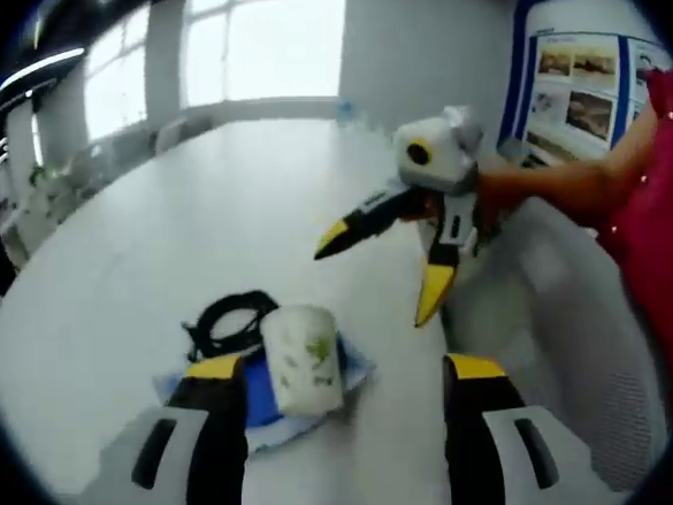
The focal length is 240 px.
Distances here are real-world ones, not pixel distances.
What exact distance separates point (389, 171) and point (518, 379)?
658mm

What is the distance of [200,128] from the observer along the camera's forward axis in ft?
6.873

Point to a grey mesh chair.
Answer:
[564,319]

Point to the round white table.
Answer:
[197,191]

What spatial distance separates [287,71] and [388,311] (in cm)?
237.1

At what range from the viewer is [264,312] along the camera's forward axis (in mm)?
271

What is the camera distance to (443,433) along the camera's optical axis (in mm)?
172

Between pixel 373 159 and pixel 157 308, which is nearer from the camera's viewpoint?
pixel 157 308

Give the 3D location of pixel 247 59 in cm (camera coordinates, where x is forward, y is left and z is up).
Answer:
(170.5, 87.8, 187.8)

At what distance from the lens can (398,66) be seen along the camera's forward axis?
5.269ft

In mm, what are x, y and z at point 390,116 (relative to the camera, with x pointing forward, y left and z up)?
(1899, -473, 1210)

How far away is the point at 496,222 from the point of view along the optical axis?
0.247 metres

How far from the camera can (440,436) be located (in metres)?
0.170

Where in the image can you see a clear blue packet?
[259, 400]

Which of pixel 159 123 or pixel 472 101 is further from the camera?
pixel 159 123

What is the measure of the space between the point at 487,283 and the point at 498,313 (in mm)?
41

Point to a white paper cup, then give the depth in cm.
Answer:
[301, 357], 17.1 cm

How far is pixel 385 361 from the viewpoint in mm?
241

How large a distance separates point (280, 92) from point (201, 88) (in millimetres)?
937

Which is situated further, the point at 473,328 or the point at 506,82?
the point at 506,82

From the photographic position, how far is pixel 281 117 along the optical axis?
2.064 metres

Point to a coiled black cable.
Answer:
(228, 319)
